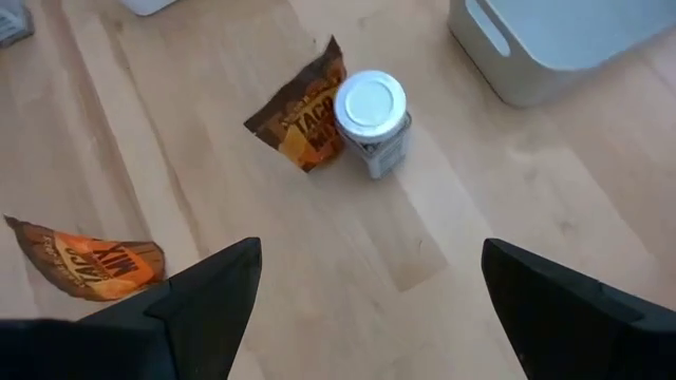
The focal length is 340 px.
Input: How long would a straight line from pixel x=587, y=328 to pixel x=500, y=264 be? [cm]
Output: around 3.0 cm
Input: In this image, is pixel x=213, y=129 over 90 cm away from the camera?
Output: no
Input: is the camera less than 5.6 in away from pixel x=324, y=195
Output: no
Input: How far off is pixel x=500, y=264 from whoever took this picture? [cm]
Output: around 9.5 cm
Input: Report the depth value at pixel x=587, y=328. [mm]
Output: around 66 mm
